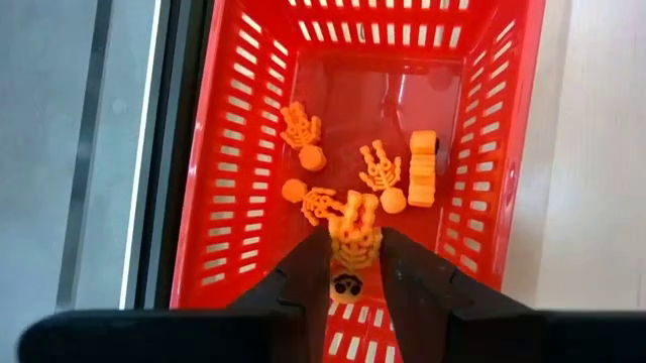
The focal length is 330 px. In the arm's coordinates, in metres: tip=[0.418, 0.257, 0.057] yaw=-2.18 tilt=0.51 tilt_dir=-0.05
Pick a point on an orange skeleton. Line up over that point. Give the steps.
Orange skeleton: at (352, 242)
Spot straight below the gripper: (356, 241)
Gap right in the image ≈ 0.001 m
Gap up in the image ≈ 0.001 m
Image right, in the arm's axes = (cos(yaw), sin(yaw)) = (cos(-2.18), sin(-2.18)) = (-0.572, -0.820)
Image up, in the arm's axes = (-sin(yaw), cos(yaw)) = (0.820, -0.572)
Move = gap right * image right + gap up * image up = 0.001 * (-0.572, -0.820) + 0.001 * (0.820, -0.572) = (0.000, -0.001) m
Goal = tip + move = (0.418, 0.257) + (0.000, -0.001) = (0.418, 0.256) m
Length of the move = sqrt(0.000^2 + (-0.001)^2) = 0.001 m
Already lined up (within 0.02 m)? 0.001 < 0.02, so yes
